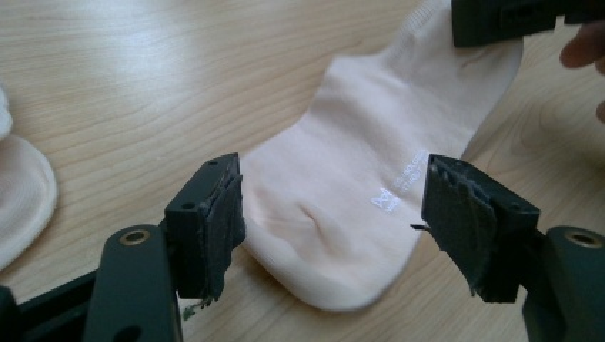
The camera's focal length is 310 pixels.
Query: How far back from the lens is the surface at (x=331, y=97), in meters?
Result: 0.17 m
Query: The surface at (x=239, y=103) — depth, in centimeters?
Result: 17 cm
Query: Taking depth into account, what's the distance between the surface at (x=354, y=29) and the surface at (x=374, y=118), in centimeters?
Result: 12 cm
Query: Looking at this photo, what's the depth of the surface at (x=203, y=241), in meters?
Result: 0.07 m
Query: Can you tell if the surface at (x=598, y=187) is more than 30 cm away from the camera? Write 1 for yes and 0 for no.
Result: 0
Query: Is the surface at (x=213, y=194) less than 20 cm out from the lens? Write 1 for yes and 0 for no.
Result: 1
